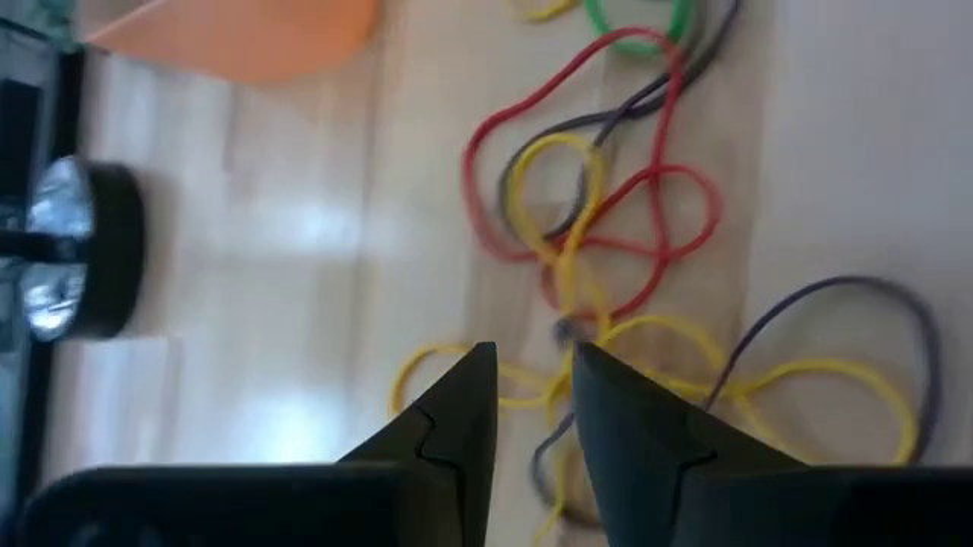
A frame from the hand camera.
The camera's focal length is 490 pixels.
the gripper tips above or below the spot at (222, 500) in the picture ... Above.
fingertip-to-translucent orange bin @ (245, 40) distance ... 17.8 cm.
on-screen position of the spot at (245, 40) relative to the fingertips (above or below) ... Above.
